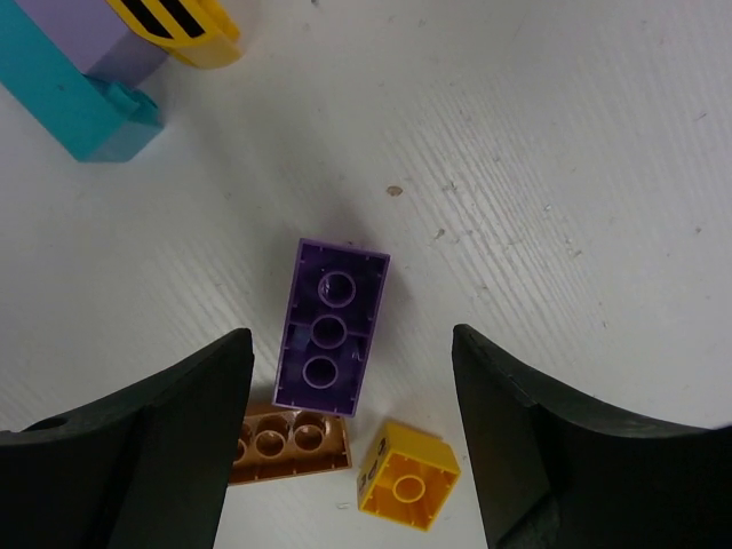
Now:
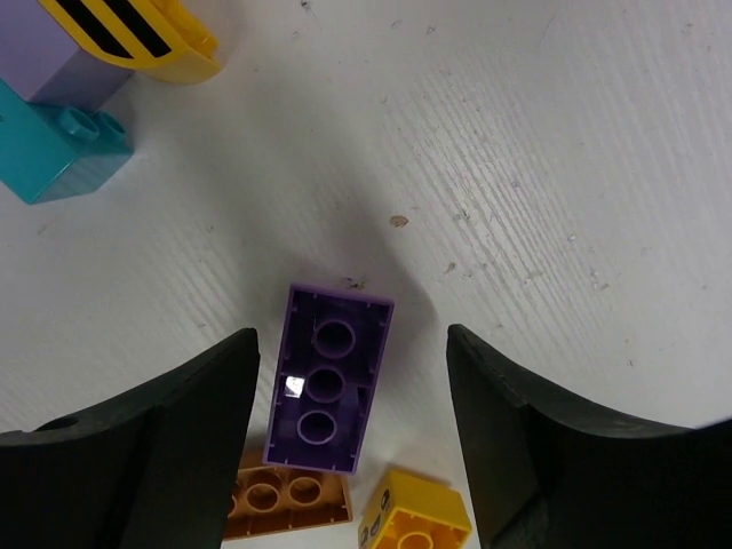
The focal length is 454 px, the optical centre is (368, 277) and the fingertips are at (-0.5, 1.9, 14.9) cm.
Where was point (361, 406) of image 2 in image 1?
[360, 353]
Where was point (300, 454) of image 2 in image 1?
[305, 398]
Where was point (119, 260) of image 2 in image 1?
[148, 223]
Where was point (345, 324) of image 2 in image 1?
[346, 275]
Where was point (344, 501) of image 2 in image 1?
[344, 448]
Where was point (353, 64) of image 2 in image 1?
[355, 53]
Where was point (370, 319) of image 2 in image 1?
[368, 274]
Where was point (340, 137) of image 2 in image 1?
[343, 116]
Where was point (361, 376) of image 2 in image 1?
[361, 328]
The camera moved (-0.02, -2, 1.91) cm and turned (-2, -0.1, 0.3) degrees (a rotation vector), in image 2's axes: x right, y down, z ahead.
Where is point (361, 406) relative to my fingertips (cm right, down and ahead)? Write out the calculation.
Same point in image 1: (360, 353)
Lens distortion: small
Corrected for the turn = (360, 353) rotated by (2, 0.1, -0.3) degrees = (361, 337)
Parallax in y = 337 - 406 = -69 px
Pixels from centre = 337 - 277 = 60 px
Depth = (focal length * move down - pixels from centre * move ahead) / parallax = (454 * (-2) - 60 * 1.91) / (-69) = (-908 - 114.6) / (-69) = -1022.6 / (-69) = 14.8 cm
Right of the camera = (x - centre x) * depth / focal length = (361 - 368) * 14.8 / 454 = -0.2 cm
Down from the camera = (y - centre y) * depth / focal length = (406 - 277) * 14.8 / 454 = 4.2 cm
Offset = (right, down, depth) - fingertips = (-0.2, 4.2, 14.8) - (-0.5, 1.9, 14.9) = (0.3, 2.3, -0.1) cm
Between the fingers? maybe
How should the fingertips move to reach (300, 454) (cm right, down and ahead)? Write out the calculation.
Same point in image 1: (305, 398)
Lens distortion: small
Corrected for the turn = (305, 398) rotated by (2, 0.1, -0.3) degrees = (307, 381)
Parallax in y = 381 - 454 = -73 px
Pixels from centre = 381 - 277 = 104 px
Depth = (focal length * move down - pixels from centre * move ahead) / parallax = (454 * (-2) - 104 * 1.91) / (-73) = (-908 - 198.64) / (-73) = -1106.64 / (-73) = 15.2 cm
Right of the camera = (x - centre x) * depth / focal length = (300 - 368) * 15.2 / 454 = -2.3 cm
Down from the camera = (y - centre y) * depth / focal length = (454 - 277) * 15.2 / 454 = 5.9 cm
Offset = (right, down, depth) - fingertips = (-2.3, 5.9, 15.2) - (-0.5, 1.9, 14.9) = (-1.8, 4.0, 0.3) cm
Between the fingers? no
